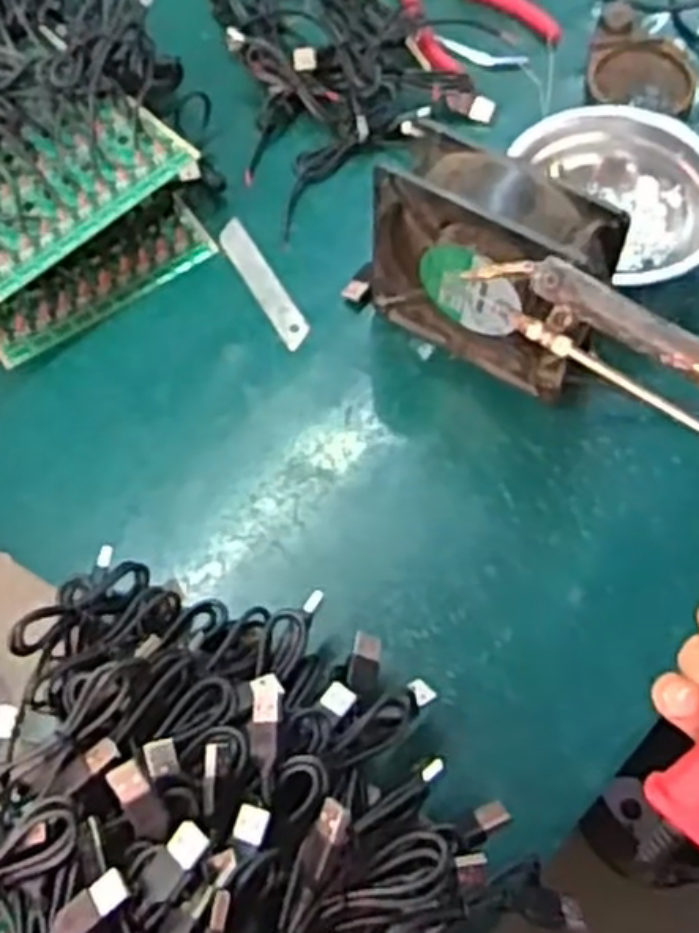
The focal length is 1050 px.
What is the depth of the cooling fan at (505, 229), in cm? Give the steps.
Opposite edges: (373, 176), (611, 278)
Real span ≈ 13.4 cm
Span in pixels = √((611 - 373)² + (278 - 176)²) = 259 px
Distance from the camera = focal length × real span / span in pixels = 1050 × 13.4 / 259 = 54.3 cm
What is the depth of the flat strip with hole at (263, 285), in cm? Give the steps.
Opposite edges: (225, 225), (302, 344)
Real span ≈ 8.4 cm
Span in pixels = √((302 - 225)² + (344 - 225)²) = 142 px
Distance from the camera = focal length × real span / span in pixels = 1050 × 8.4 / 142 = 62.1 cm
